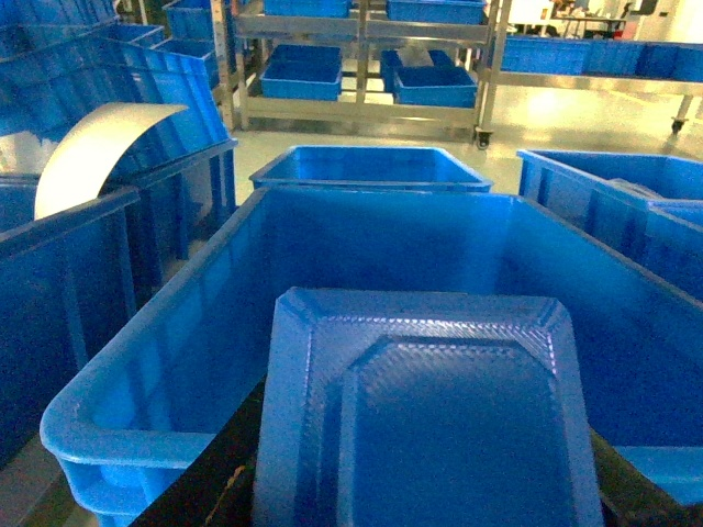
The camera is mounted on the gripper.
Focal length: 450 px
Operator: Checking: how far is the white curved sheet near (x=95, y=147) from the big blue container near (x=143, y=362)? (Unit: m) Round it.
Robot: roughly 0.37 metres
Operator: Checking: how far is pixel (x=170, y=379) from pixel (x=674, y=344)? (Unit: m) Round it.
Robot: roughly 0.30 metres
Operator: Checking: how far is pixel (x=403, y=416) from pixel (x=277, y=187)? (Unit: m) Round it.
Robot: roughly 0.49 metres
Operator: Checking: how far is pixel (x=210, y=109) from pixel (x=181, y=73)? (Unit: m) Round it.
Robot: roughly 0.10 metres
Operator: I want the one farther from the camera, pixel (x=285, y=385) or the white curved sheet near (x=95, y=147).
Robot: I think the white curved sheet near (x=95, y=147).
Operator: is pixel (x=210, y=109) nearer to camera compared to the big blue container near (x=143, y=362)
True or false?
Robot: False
